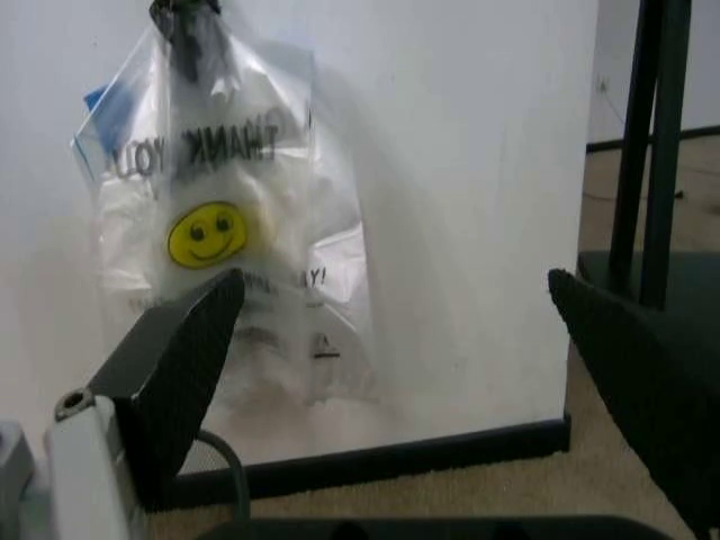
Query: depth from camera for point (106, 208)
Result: Looking through the camera, point (106, 208) is about 46 centimetres away.
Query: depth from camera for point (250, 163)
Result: Looking through the camera, point (250, 163) is about 44 centimetres away.
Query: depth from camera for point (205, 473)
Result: Looking through the camera, point (205, 473) is about 62 centimetres away.
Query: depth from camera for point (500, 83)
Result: Looking through the camera, point (500, 83) is about 48 centimetres away.
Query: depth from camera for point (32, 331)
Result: Looking through the camera, point (32, 331) is about 55 centimetres away.
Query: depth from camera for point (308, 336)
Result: Looking through the camera, point (308, 336) is about 44 centimetres away.
